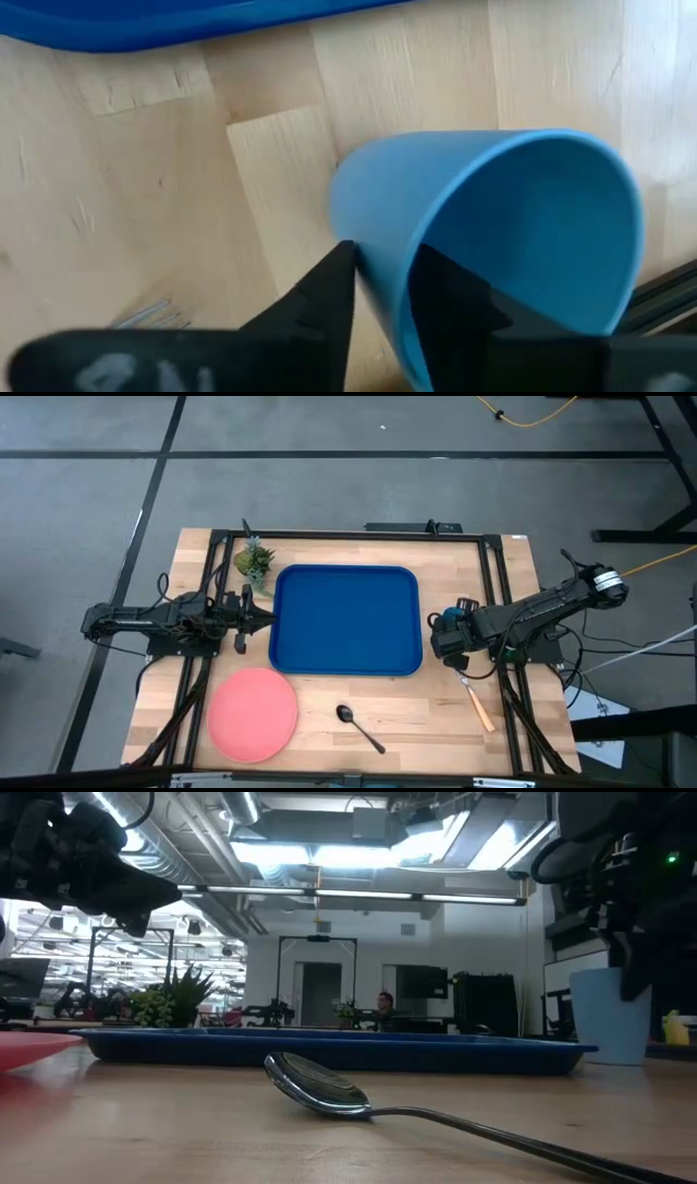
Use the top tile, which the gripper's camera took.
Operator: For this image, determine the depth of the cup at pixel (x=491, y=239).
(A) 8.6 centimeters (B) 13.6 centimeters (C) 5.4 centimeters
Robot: (B)
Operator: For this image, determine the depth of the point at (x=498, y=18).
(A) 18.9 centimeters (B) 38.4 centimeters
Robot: (A)
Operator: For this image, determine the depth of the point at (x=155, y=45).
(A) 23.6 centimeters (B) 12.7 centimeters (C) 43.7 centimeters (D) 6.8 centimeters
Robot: (B)
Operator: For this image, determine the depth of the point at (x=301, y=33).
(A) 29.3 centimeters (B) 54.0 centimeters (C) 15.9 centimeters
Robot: (C)
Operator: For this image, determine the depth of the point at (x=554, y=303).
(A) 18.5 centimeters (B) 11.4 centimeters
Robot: (B)
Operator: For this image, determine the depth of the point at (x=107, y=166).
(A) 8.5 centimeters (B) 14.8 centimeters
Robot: (B)
